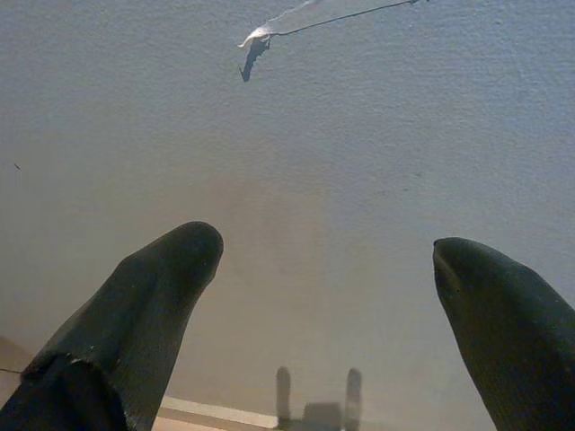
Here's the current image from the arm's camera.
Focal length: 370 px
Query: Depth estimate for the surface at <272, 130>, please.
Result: 20.2 cm
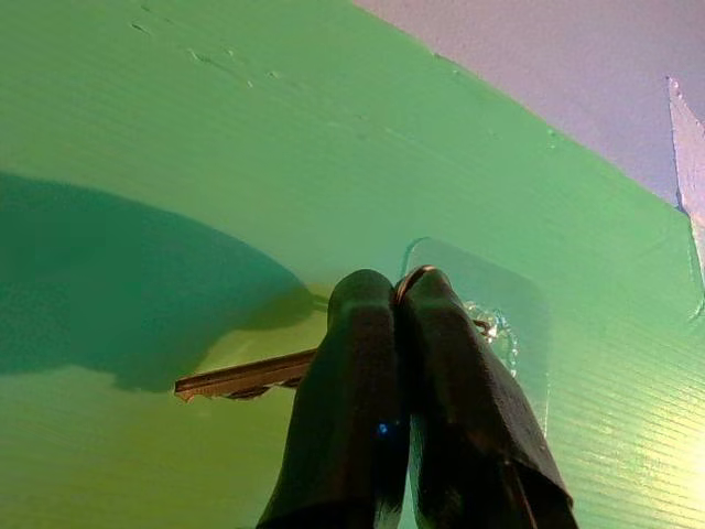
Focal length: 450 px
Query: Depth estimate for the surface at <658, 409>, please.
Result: 17.2 cm
